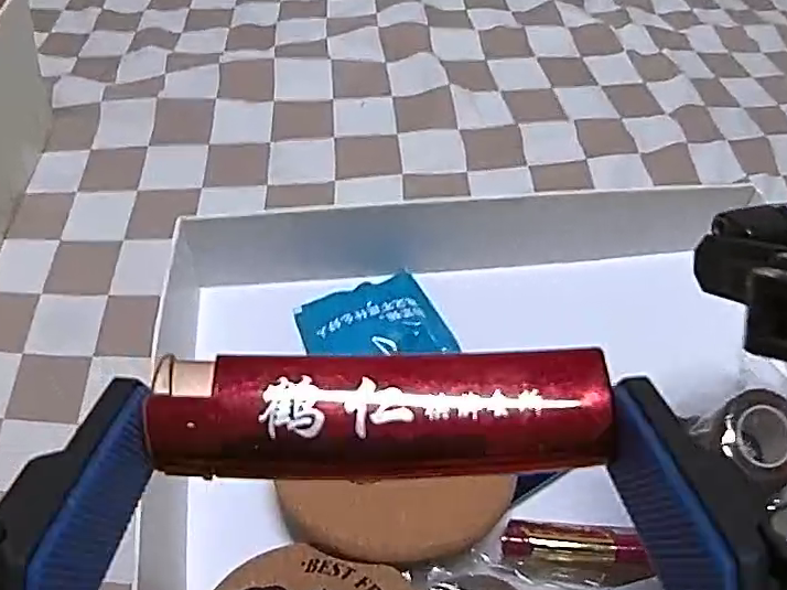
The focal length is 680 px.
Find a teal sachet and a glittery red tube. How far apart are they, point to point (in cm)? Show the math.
Teal sachet: pixel (376, 320), depth ≈ 31.3 cm
Glittery red tube: pixel (381, 416), depth ≈ 10.5 cm
Difference in the image plane ≈ 1.9 cm
Depth difference = 31.3 - 10.5 = 20.8 cm
Straight-line distance = √(difference in the image plane² + depth difference²) = √(1.9² + 20.8²) = 20.9 cm
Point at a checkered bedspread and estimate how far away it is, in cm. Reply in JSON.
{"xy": [492, 28], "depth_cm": 51.6}
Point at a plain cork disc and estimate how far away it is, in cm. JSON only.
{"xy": [392, 518], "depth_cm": 22.9}
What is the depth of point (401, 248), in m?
0.340
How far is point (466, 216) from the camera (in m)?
0.332
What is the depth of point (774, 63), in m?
0.514
